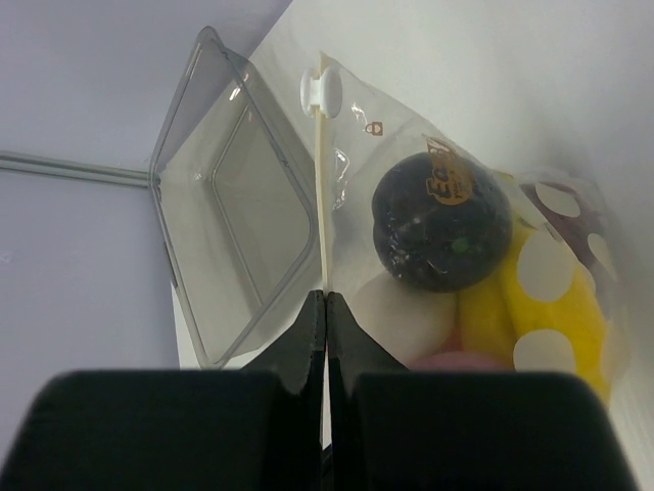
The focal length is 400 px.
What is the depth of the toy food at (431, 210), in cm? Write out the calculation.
Actual span ~ 6.4 cm
Endpoints: (399, 162), (477, 281)
Span in pixels = sqrt((477 - 399)**2 + (281 - 162)**2) = 142 px
Distance from the camera = focal length * actual span / span in pixels = 400 * 6.4 / 142 = 18.0 cm
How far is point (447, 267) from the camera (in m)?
0.172
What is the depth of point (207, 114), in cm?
68.2
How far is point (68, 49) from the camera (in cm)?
57.3
